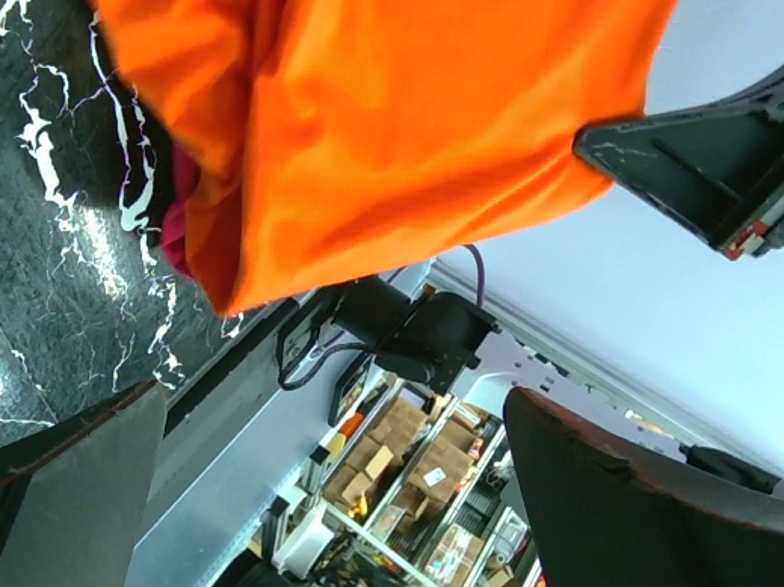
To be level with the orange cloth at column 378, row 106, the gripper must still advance 14.0 centimetres.
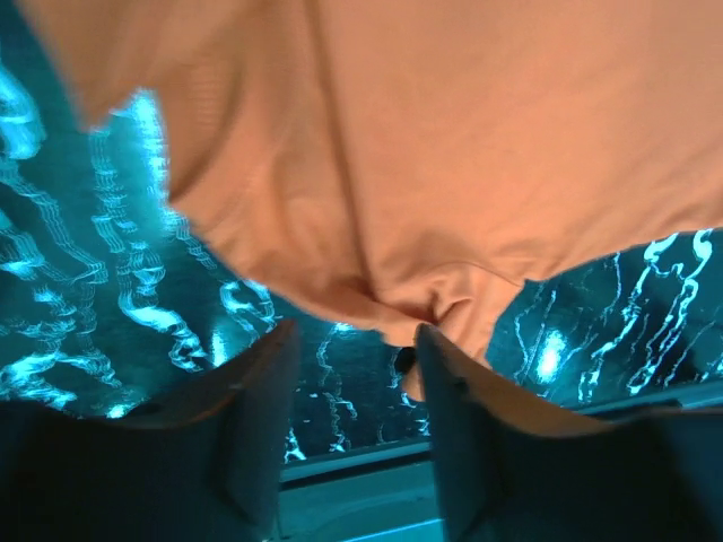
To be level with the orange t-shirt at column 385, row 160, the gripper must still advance 11.1 centimetres.
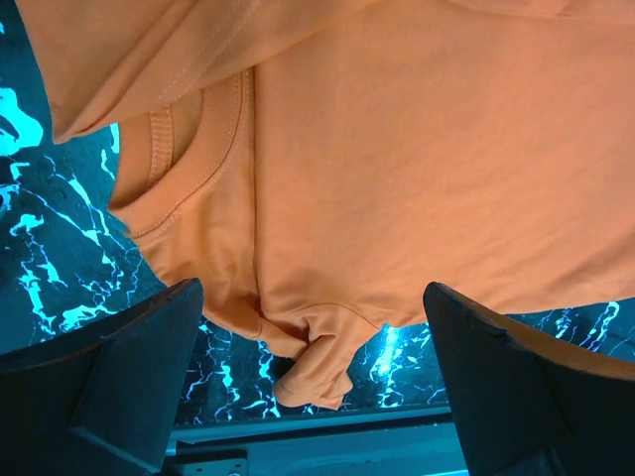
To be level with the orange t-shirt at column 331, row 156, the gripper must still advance 10.9 centimetres.
